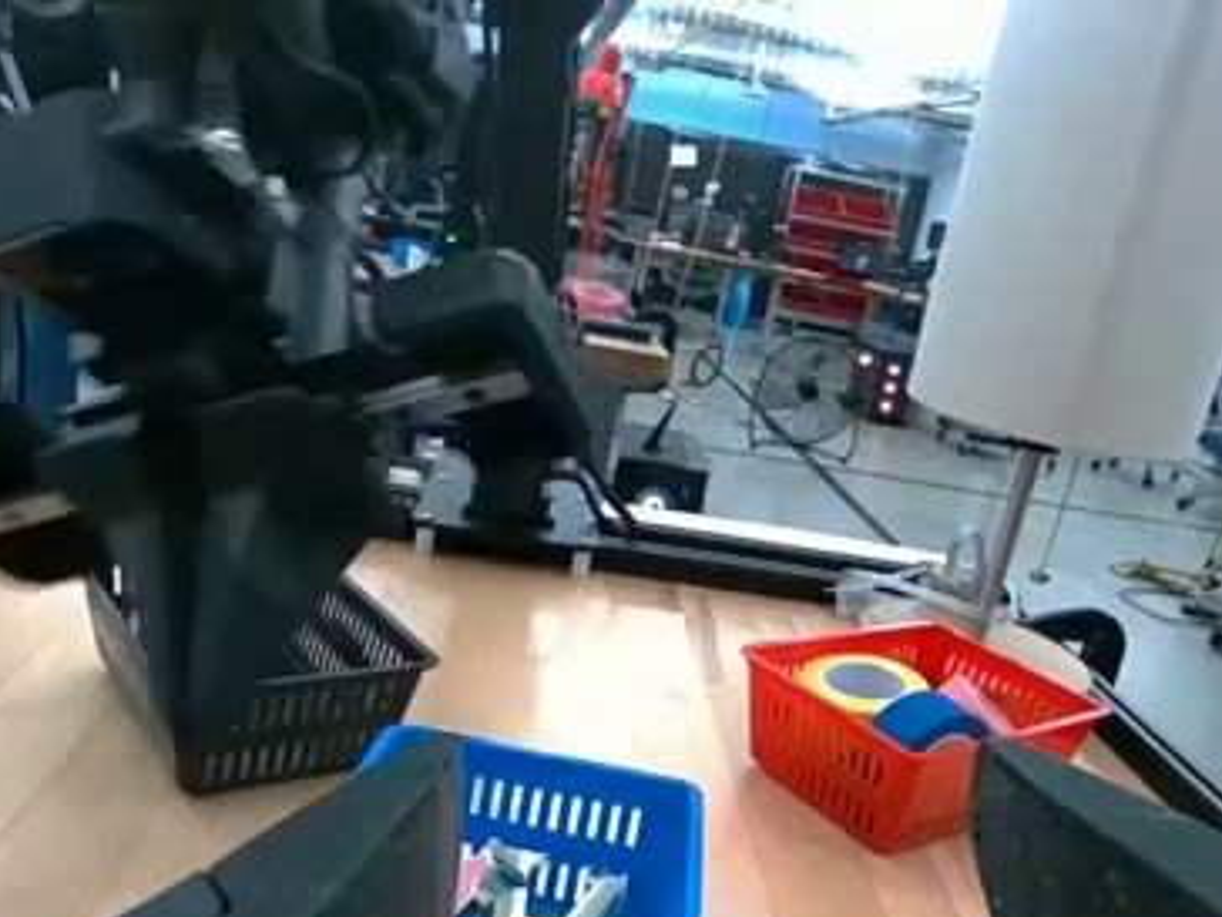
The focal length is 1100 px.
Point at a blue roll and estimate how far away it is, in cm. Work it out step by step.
Location: (924, 720)
Endpoints: (874, 722), (981, 722)
Span in the image = 981 - 874 = 107 px
Real span ≈ 4.6 cm
Depth = focal length * real span / span in the image = 1100 * 4.6 / 107 = 47.3 cm
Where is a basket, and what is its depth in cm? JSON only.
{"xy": [887, 791], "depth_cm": 45.5}
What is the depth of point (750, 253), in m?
4.265
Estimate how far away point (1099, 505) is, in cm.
489.5
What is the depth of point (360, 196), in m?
0.295
